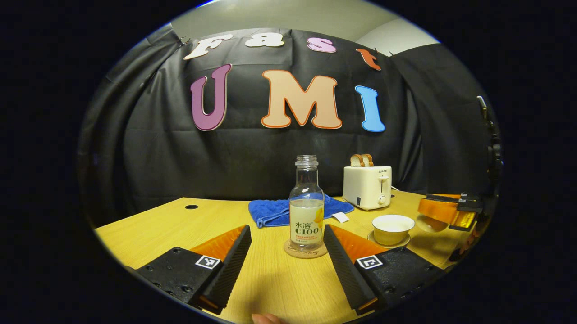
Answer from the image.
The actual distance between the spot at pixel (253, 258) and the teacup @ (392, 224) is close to 253 millimetres.
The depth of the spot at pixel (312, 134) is 547 millimetres.
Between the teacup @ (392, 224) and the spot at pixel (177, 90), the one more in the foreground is the teacup @ (392, 224).
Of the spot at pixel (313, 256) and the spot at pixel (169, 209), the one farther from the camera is the spot at pixel (169, 209).
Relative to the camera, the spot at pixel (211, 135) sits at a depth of 491 millimetres.
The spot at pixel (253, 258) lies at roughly 187 millimetres from the camera.
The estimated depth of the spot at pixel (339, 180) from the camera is 584 millimetres.
